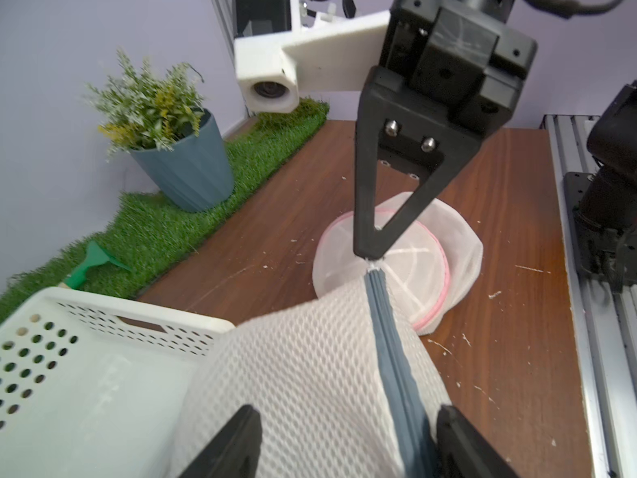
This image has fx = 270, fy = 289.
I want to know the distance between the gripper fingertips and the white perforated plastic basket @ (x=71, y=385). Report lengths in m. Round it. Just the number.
0.38

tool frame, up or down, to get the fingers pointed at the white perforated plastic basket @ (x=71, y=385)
down

